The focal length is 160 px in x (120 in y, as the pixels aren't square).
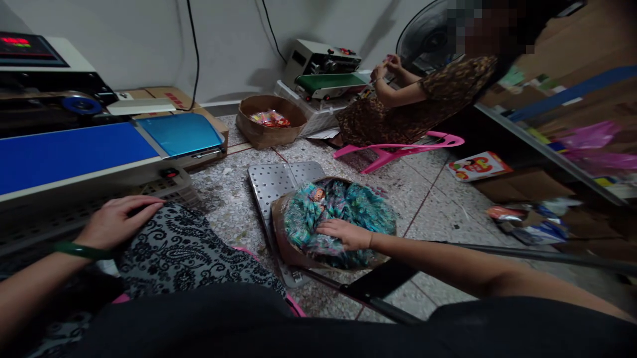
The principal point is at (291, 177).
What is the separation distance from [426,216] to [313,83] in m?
1.56

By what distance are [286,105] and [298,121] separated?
0.16 meters

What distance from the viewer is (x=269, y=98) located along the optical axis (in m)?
0.93

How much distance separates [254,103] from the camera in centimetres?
90.2

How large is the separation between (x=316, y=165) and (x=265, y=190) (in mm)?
370

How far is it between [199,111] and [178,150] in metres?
0.48

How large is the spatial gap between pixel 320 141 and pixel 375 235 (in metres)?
1.07

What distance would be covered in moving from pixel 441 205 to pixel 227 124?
2031mm

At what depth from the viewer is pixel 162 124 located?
1.251 ft

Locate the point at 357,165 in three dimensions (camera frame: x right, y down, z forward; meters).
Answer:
(0.539, -0.133, 1.282)

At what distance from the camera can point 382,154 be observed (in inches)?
41.99

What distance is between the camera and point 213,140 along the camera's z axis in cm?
40.4

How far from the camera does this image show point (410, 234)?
3.625ft

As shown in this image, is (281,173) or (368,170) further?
(368,170)

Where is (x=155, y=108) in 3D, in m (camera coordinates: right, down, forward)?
(-0.329, -0.222, 0.377)

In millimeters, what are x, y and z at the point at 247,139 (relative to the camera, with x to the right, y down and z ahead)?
(-284, -326, 1003)

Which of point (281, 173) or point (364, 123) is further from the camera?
point (364, 123)

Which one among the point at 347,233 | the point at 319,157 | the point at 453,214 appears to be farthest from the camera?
the point at 453,214

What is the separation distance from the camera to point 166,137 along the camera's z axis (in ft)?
1.21

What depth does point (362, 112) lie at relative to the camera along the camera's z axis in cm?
97.7

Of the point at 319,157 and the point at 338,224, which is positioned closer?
the point at 338,224

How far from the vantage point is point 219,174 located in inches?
32.82

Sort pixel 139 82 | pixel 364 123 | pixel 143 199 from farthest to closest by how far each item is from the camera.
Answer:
pixel 364 123
pixel 139 82
pixel 143 199
